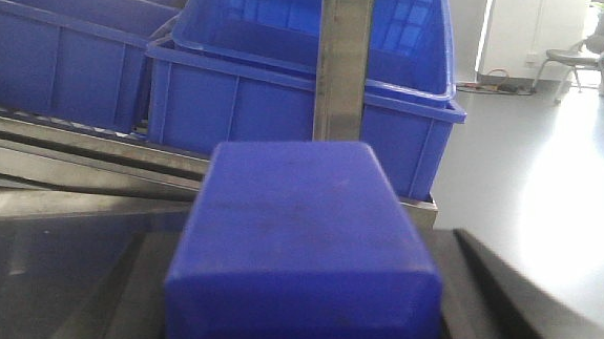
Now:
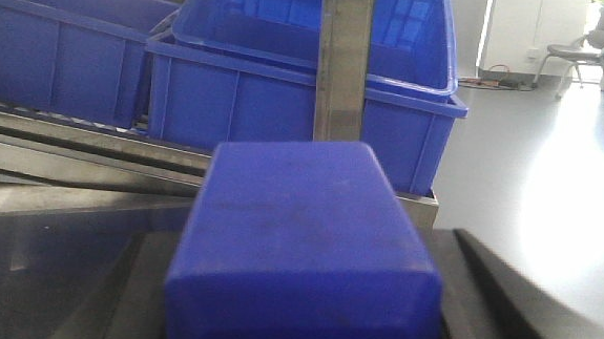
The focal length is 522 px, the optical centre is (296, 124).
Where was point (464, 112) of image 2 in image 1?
[463, 117]
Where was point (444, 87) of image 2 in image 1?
[443, 92]
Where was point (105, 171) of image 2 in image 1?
[104, 175]
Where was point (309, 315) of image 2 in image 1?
moved
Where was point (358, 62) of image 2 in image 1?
[357, 67]
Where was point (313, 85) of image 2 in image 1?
[312, 90]
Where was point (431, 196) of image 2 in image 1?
[429, 201]
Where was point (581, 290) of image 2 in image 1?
[580, 295]
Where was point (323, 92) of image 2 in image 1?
[322, 97]
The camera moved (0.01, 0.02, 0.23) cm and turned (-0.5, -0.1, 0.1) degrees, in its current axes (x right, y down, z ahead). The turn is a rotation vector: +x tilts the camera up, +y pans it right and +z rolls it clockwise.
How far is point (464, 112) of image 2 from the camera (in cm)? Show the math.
Match in image 1: (463, 117)
Lens distortion: small
Without the rotation = (463, 117) rotated by (0.5, 0.1, -0.1) degrees = (464, 112)
Disparity in x = 464 - 464 = 0 px, too small to triangulate
Depth ≈ 74.2 cm
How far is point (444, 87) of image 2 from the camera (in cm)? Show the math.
Match in image 1: (443, 92)
Lens distortion: small
Without the rotation = (443, 92) rotated by (0.5, 0.1, -0.1) degrees = (444, 87)
Disparity in x = 444 - 444 = 0 px, too small to triangulate
Depth ≈ 78.1 cm
